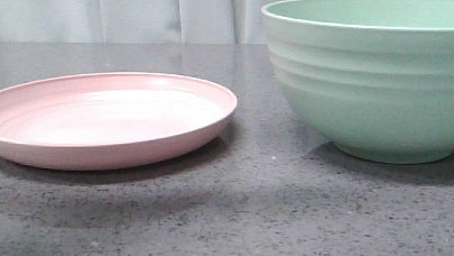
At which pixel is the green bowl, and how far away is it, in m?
(381, 79), 0.308 m
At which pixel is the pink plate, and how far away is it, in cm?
(36, 122), 45.5 cm
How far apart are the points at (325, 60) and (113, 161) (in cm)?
14.2
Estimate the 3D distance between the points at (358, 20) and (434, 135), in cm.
18.2
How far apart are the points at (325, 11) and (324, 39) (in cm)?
16.1
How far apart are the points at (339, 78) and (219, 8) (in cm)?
54.4
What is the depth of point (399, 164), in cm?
37.3
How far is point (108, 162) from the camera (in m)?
0.340
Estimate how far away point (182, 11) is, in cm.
81.8
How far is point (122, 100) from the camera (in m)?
0.502
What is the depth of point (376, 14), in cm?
47.1
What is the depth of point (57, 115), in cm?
47.5
